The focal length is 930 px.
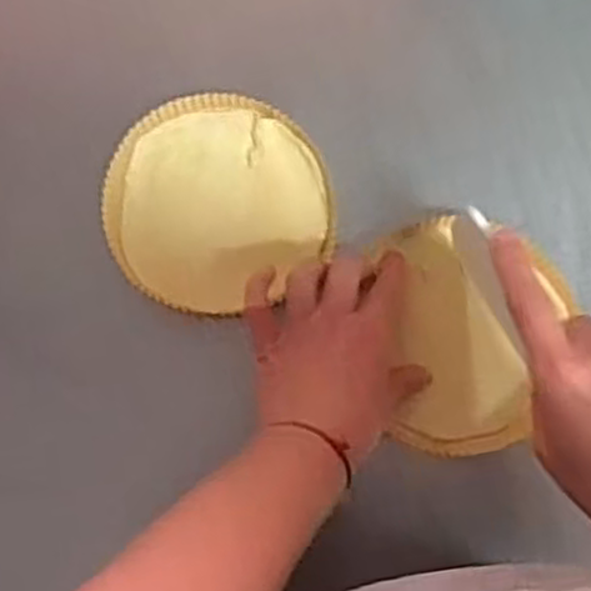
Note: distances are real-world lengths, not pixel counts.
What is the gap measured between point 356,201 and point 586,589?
364 mm

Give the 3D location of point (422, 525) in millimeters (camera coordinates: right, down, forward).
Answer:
(79, 142, 581)

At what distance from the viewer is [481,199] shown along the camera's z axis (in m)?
0.614

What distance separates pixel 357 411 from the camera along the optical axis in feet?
1.726

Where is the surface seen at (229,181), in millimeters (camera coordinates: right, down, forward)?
(-44, -75, 610)

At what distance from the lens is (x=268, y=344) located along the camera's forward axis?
0.539m

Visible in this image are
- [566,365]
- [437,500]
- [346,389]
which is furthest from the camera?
[437,500]

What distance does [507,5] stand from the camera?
632 mm

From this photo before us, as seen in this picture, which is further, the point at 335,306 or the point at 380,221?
the point at 380,221

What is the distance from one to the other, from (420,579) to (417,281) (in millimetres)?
326

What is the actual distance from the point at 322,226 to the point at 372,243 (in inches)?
1.35

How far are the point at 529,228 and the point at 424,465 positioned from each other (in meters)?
0.168

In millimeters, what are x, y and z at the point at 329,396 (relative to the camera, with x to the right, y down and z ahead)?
(19, 57, 525)

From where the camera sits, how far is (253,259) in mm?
611

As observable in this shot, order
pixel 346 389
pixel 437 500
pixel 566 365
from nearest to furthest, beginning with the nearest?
pixel 566 365 → pixel 346 389 → pixel 437 500

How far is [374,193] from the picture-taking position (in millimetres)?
615

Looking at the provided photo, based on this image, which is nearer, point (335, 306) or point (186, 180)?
point (335, 306)

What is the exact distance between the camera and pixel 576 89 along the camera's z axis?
0.623 metres

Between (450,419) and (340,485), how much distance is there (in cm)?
13.5

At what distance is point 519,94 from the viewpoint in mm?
622

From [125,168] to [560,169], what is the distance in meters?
0.286

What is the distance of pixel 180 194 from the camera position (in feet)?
1.987
